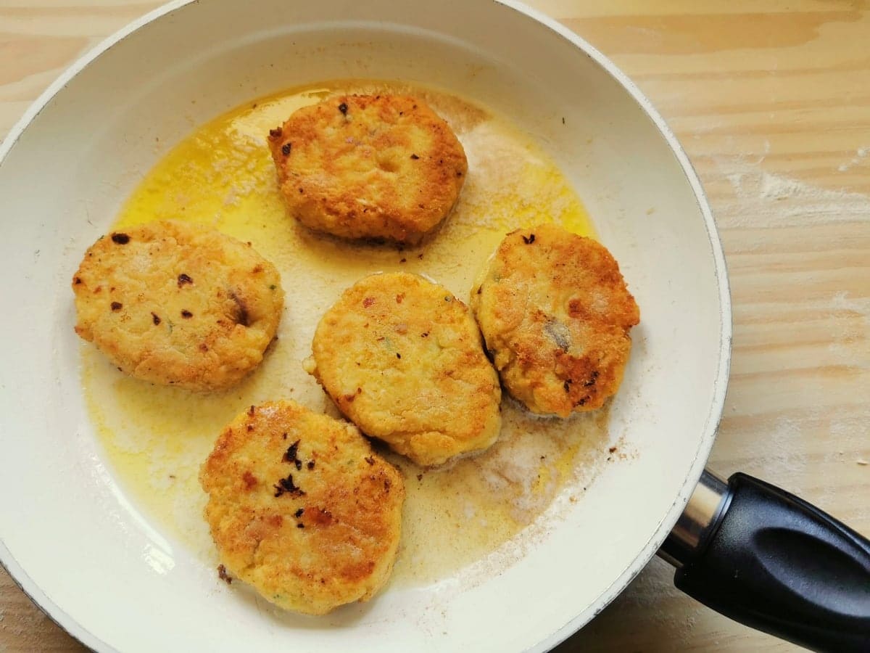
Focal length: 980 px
### The golden brown fried patty seen at (301, 508) — depth, in cm?
33.5

### What would you say the width of the golden brown fried patty seen at (301, 508) is, in cm?
7.6

